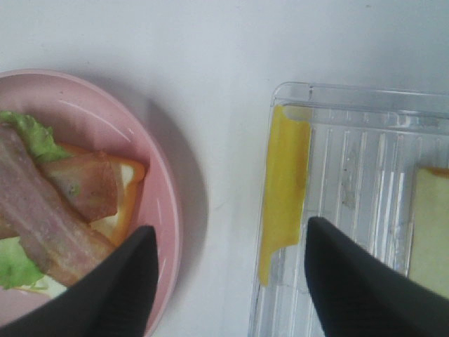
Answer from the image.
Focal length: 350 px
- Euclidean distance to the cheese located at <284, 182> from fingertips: 4.1 in
